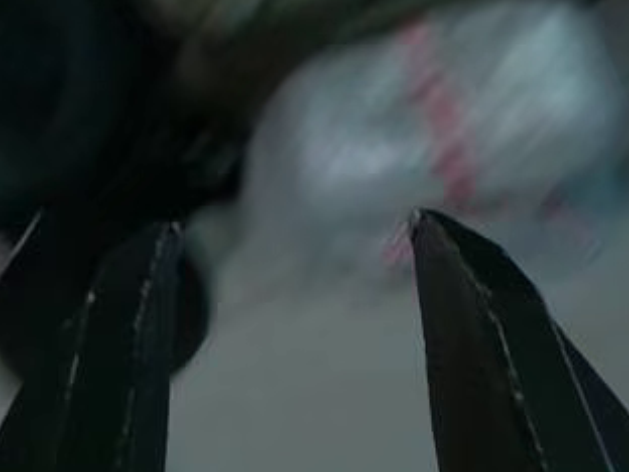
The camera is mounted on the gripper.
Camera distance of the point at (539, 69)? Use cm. Looks like 99.2 cm.
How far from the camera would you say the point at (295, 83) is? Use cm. I'd say 104.7 cm.
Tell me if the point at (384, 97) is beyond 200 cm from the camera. nope
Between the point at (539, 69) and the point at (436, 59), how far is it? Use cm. About 11.9 cm apart.
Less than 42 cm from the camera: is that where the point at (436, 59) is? nope
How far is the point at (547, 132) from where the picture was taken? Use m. 0.953 m.
